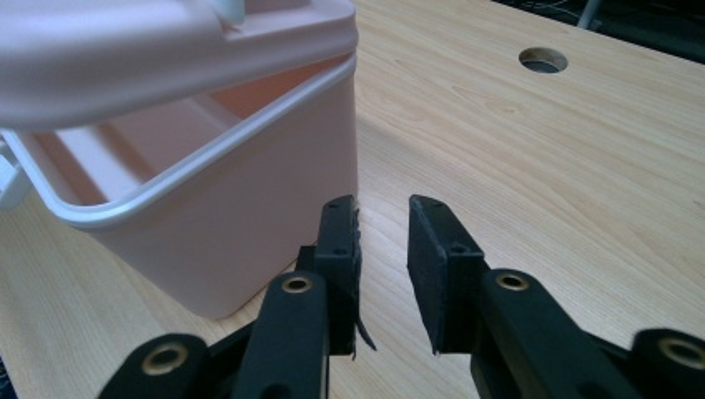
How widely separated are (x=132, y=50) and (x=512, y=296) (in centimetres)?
12.2

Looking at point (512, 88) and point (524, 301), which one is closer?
point (524, 301)

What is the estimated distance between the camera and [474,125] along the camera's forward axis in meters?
0.336

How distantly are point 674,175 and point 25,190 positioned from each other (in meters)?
0.437

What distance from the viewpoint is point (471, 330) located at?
78mm

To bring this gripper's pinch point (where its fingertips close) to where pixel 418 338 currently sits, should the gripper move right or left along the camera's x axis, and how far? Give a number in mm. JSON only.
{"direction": "right", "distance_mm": 33}

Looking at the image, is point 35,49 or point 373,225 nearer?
point 35,49

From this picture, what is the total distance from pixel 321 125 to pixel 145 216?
0.314 ft

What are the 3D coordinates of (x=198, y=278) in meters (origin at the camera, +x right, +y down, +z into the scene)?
(-0.082, 0.043, 0.194)

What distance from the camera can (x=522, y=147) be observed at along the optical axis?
0.317m

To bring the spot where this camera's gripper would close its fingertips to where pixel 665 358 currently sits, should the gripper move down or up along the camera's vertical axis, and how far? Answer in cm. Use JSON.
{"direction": "down", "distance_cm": 1.8}

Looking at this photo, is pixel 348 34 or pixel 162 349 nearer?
pixel 162 349

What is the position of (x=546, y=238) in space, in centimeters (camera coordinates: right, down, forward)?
(14.1, 2.9, 26.2)

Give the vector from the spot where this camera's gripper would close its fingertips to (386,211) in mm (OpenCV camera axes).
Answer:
(19, 4, 173)

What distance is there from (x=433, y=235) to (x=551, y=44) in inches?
16.81

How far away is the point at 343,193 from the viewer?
26.0cm

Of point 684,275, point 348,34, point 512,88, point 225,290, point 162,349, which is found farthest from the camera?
point 512,88

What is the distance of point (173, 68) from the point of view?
120 mm

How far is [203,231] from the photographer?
0.575 feet

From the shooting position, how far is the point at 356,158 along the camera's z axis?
24.8cm

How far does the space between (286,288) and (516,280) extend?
4.4 centimetres

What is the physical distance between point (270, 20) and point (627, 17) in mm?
2068

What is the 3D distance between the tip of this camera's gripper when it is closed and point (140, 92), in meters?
0.087

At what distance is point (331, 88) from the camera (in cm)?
18.1

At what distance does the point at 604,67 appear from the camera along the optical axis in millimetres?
376

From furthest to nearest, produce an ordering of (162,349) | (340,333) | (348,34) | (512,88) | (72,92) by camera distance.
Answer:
(512,88)
(348,34)
(72,92)
(340,333)
(162,349)

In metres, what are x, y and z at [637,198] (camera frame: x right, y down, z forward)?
(0.221, 0.000, 0.277)
